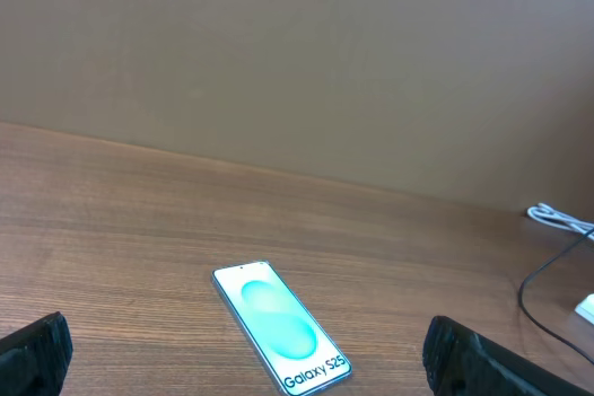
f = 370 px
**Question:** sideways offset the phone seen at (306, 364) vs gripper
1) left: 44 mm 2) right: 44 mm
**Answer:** 2)

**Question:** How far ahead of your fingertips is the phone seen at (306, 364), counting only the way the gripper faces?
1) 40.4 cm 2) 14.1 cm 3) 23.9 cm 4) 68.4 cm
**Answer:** 2)

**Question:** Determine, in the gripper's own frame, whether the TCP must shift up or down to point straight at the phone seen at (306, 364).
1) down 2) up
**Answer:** 1)

